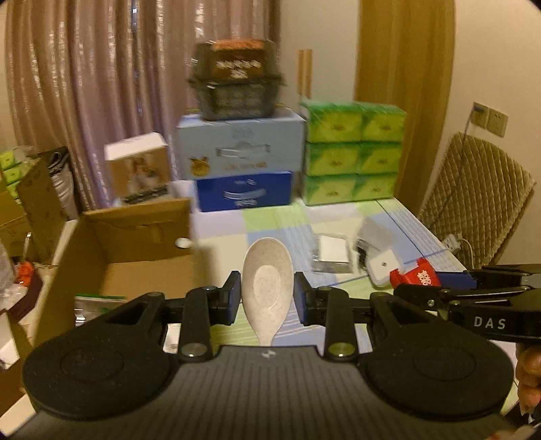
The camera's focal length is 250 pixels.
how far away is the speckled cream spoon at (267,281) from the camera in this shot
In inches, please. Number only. 6.1
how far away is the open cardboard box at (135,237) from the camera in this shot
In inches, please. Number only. 16.8
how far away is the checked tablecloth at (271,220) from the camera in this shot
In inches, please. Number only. 23.2
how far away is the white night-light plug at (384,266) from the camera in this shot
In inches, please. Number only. 16.6
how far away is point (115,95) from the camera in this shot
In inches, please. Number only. 45.6
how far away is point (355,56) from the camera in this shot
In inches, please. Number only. 25.7
